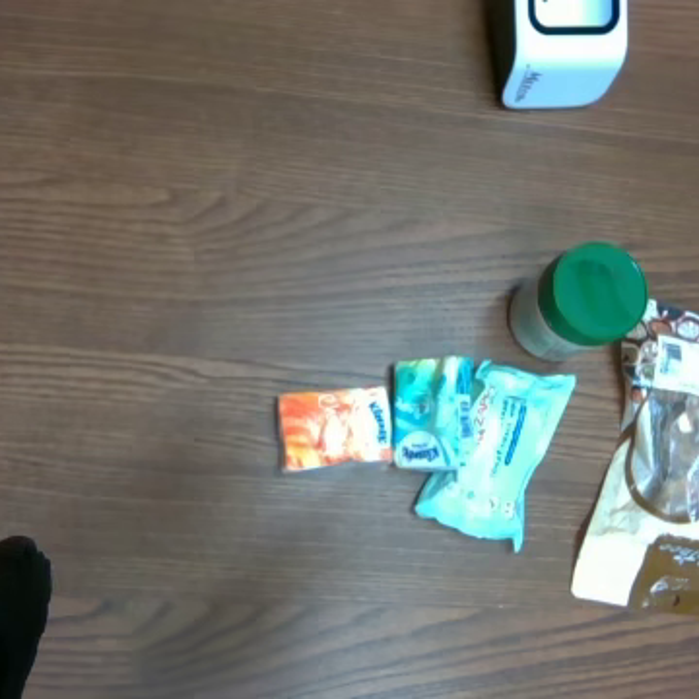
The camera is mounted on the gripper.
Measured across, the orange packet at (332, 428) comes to 1.9 in.
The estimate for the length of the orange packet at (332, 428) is 2.8 in.
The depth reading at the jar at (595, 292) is 15.9 in.
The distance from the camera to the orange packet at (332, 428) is 16.4 in.
